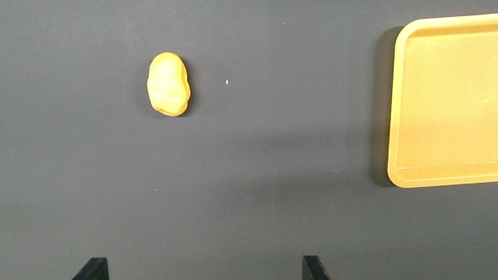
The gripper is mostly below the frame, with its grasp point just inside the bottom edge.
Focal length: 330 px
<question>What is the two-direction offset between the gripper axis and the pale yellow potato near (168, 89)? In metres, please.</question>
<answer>left by 0.076 m, up by 0.127 m</answer>
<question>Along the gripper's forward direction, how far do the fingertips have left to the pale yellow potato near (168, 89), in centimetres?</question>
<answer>around 33.1 cm</answer>
